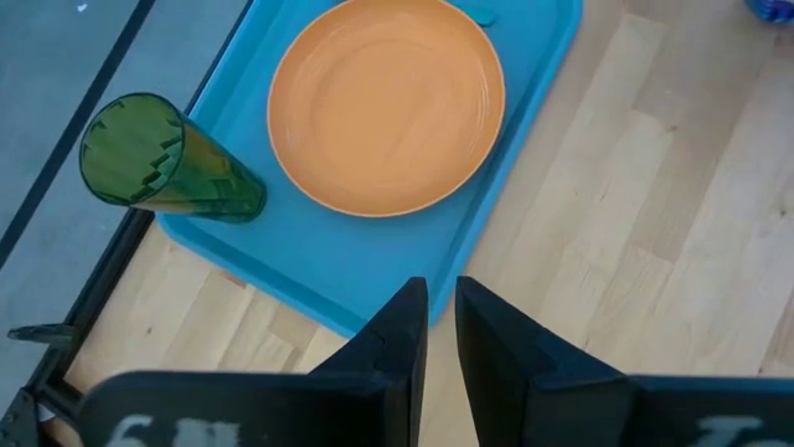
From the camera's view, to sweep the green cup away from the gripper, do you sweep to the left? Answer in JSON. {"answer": "yes"}
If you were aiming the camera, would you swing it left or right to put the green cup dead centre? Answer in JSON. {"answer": "left"}
